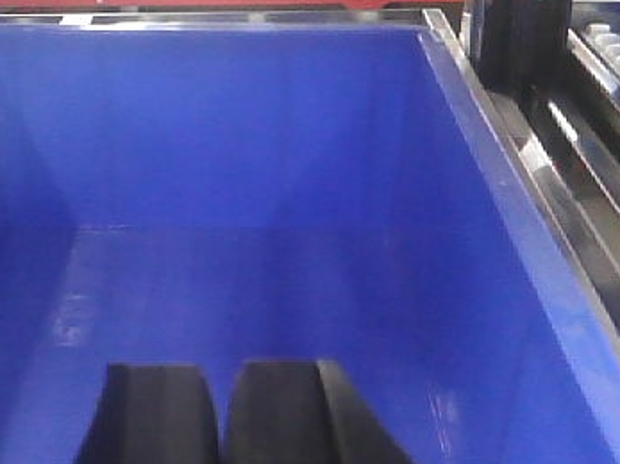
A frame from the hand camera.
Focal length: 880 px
nearer the camera? the surface at (x=583, y=429) or the surface at (x=120, y=197) surface at (x=583, y=429)
Estimate the distance between the camera and the surface at (x=252, y=391). Answer in mm. 104
Could you estimate how far the surface at (x=554, y=307) is from the camera in mm? 365
How much distance separates the camera from the surface at (x=81, y=350) in mm? 571
What distance is there between the surface at (x=554, y=307) and the surface at (x=120, y=197) in mm? 406
What's the camera's distance to the surface at (x=33, y=95) in mm? 642
In this picture, how far from the camera is the surface at (x=283, y=316) in mm? 612
What is the direct line distance between the surface at (x=33, y=95) and the surface at (x=583, y=429) in mm? 469
